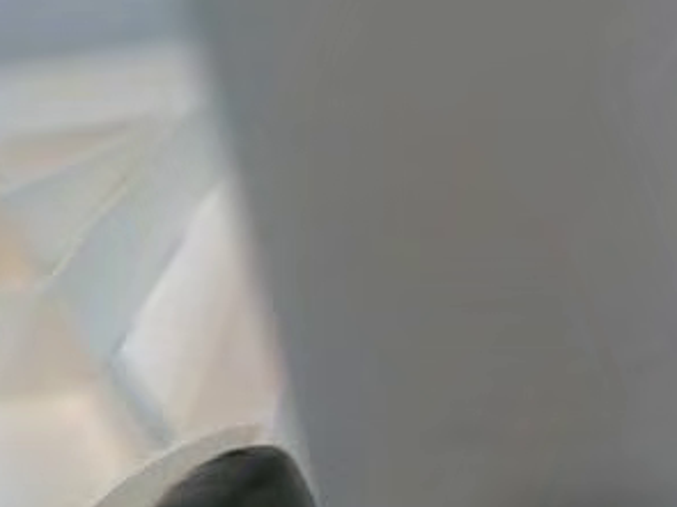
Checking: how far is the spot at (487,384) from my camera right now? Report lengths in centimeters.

About 5.5 centimeters.

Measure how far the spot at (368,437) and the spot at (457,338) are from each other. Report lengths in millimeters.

Around 9 millimeters, point to point.

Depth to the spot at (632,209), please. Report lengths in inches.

It's 2.0 inches away.

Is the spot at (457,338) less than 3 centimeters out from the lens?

no

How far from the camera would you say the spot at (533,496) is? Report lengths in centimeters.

It's about 5.6 centimeters away.

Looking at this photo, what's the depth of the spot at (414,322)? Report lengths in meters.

0.056 meters or so.

